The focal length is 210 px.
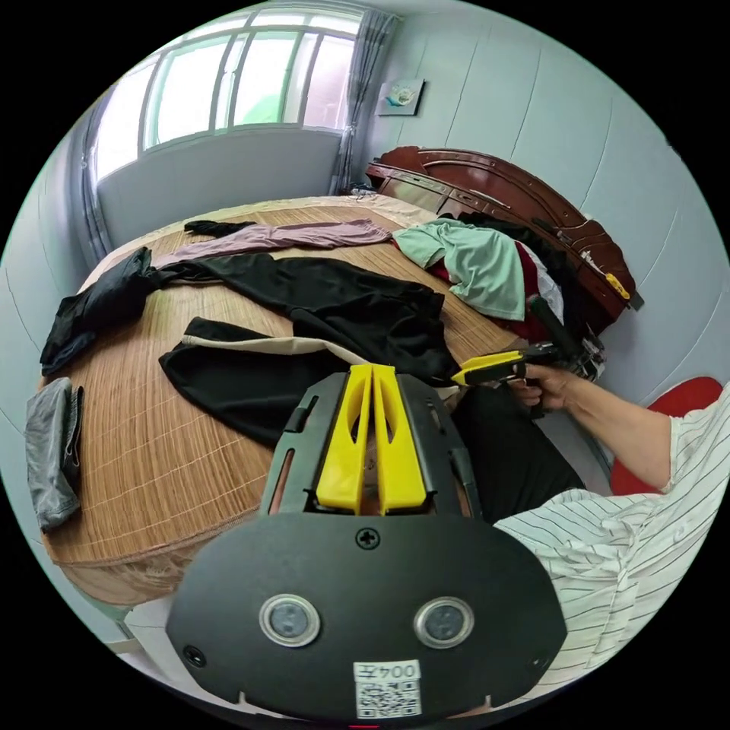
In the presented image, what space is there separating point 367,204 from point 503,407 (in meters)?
1.808

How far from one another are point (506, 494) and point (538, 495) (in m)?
0.071

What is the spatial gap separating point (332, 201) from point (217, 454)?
6.100 feet

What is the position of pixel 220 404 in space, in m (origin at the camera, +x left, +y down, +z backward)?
(0.263, 0.059, -0.330)

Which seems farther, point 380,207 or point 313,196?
point 313,196

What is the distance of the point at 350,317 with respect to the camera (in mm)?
516

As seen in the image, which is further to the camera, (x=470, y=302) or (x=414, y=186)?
(x=414, y=186)

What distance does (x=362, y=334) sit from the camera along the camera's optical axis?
47.6 cm

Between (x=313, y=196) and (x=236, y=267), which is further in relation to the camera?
(x=313, y=196)

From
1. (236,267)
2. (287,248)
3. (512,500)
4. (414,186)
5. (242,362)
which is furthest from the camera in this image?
(414,186)

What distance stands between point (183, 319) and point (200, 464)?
0.405 meters

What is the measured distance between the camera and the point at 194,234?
77.8 cm

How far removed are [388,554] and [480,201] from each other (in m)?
1.815

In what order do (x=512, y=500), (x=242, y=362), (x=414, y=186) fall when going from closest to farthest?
1. (x=512, y=500)
2. (x=242, y=362)
3. (x=414, y=186)

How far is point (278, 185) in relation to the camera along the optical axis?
64.95 inches

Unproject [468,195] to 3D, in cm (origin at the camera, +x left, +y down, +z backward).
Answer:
(-74.0, -127.8, -114.5)

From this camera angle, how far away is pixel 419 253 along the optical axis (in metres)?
0.794

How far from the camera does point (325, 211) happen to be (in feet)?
3.892

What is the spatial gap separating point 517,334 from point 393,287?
0.480m

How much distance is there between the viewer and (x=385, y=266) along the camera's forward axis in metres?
0.773

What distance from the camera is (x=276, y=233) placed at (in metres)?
0.792

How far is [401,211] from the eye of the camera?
1403 mm

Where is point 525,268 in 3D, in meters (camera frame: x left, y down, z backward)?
(-0.599, -0.388, -0.619)
